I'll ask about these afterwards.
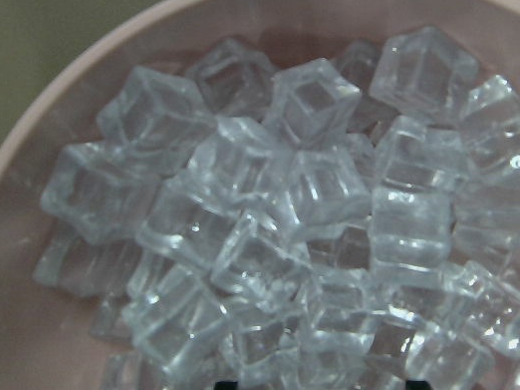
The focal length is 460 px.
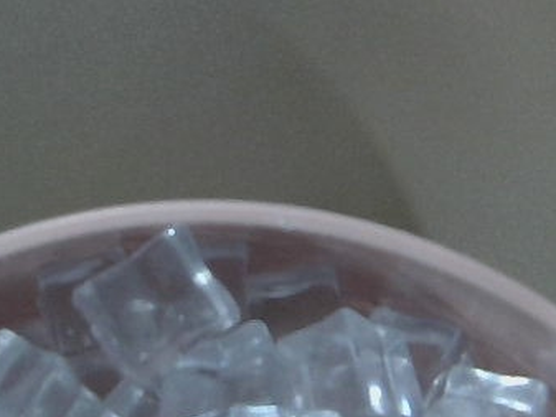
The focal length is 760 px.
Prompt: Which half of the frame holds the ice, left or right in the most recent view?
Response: left

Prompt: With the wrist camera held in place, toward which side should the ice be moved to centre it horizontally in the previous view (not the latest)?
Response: left

